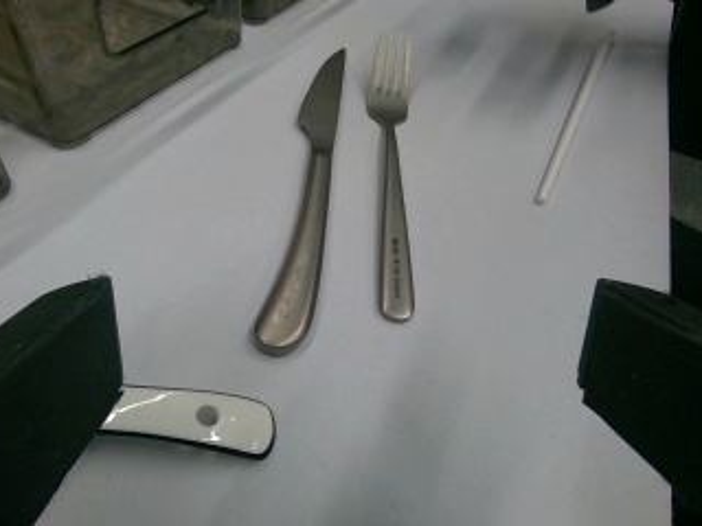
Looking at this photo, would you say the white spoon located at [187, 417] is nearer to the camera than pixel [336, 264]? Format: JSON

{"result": true}

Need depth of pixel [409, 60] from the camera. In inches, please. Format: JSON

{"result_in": 11.7}

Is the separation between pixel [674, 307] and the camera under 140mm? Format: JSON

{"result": true}

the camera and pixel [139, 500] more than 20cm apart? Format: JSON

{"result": false}

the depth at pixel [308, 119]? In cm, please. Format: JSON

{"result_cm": 25.1}

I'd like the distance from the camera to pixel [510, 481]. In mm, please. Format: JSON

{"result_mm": 147}

